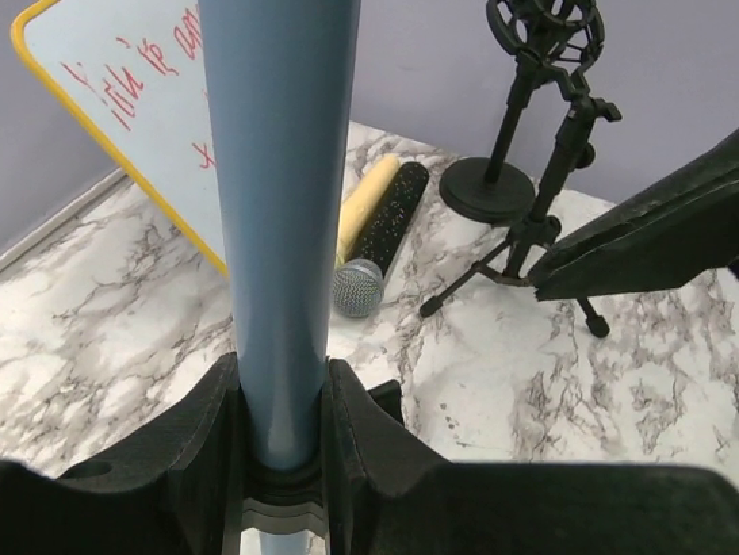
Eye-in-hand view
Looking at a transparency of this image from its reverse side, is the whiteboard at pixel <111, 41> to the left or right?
Right
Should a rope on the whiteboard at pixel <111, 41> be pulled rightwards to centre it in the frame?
Yes
